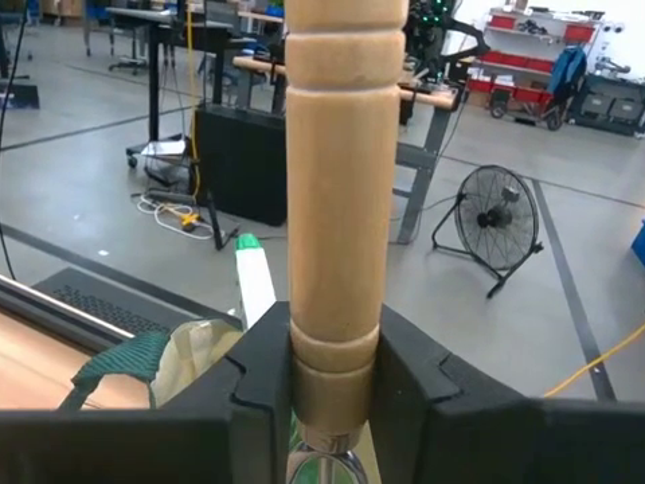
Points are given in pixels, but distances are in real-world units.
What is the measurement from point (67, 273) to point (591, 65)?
752.4 cm

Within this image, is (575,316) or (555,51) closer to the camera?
(575,316)

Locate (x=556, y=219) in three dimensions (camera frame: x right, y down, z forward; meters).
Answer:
(1.772, -0.168, 3.467)

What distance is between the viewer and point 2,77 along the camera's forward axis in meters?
3.750

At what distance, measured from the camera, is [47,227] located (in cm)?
208.4

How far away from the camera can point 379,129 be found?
6.8 cm

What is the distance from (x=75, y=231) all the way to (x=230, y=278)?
86.5 centimetres

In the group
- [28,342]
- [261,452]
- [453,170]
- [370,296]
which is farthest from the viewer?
[453,170]

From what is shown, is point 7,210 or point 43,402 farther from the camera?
point 7,210

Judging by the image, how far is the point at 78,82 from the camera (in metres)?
4.723

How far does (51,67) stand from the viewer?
5044 millimetres

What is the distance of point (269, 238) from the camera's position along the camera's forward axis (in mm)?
2376

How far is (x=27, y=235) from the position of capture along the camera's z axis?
198.9cm

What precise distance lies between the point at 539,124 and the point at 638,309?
4798 mm

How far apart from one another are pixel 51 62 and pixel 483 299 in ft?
18.899

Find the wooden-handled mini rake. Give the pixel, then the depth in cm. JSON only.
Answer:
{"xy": [343, 160], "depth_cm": 6.8}

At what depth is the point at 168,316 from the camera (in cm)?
65.5

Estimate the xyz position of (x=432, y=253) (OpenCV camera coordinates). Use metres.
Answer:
(0.628, 0.067, 2.592)

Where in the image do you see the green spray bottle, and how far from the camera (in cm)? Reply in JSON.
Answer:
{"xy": [253, 277], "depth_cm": 20.4}
